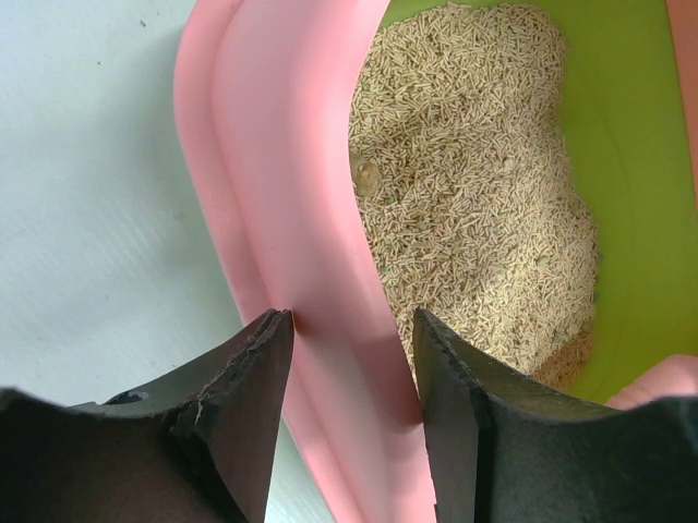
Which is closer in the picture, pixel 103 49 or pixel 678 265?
pixel 103 49

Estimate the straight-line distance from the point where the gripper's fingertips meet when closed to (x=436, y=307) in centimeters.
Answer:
11.9

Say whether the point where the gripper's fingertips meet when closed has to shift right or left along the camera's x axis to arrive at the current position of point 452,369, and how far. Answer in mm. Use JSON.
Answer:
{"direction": "right", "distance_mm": 22}

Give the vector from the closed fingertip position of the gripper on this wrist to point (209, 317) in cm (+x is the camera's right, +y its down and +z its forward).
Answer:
(-7.8, 1.1, 8.9)

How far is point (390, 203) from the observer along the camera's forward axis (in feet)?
0.817

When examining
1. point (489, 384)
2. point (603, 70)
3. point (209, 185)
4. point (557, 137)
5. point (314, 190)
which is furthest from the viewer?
point (557, 137)

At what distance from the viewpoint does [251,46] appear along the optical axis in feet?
0.355

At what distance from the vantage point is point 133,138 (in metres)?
0.213

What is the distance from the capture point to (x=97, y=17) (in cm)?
20.0

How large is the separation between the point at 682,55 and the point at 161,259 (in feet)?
0.970

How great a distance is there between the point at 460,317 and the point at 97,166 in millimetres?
215

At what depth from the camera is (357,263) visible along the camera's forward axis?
111mm

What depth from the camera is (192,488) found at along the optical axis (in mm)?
64

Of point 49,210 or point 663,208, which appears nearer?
point 49,210

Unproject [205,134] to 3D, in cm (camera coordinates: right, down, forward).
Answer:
(-4.5, -4.1, 13.4)

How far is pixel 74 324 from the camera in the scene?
21.4 centimetres

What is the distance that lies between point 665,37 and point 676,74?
0.021 m

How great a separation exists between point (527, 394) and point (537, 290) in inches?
9.40

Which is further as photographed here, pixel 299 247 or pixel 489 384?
pixel 299 247

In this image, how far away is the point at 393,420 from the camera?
126mm

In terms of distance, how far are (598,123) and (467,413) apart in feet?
0.895

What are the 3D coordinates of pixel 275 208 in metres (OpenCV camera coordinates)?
(-0.021, -0.016, 0.120)

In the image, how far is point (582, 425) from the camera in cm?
4.1

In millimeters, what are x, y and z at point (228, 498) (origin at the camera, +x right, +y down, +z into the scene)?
(-23, 44, 79)

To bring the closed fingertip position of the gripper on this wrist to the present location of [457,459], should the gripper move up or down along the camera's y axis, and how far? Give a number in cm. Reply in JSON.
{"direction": "down", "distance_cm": 2.0}

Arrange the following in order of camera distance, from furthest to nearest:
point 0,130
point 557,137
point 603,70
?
point 557,137
point 603,70
point 0,130

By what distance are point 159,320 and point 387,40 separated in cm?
20.1
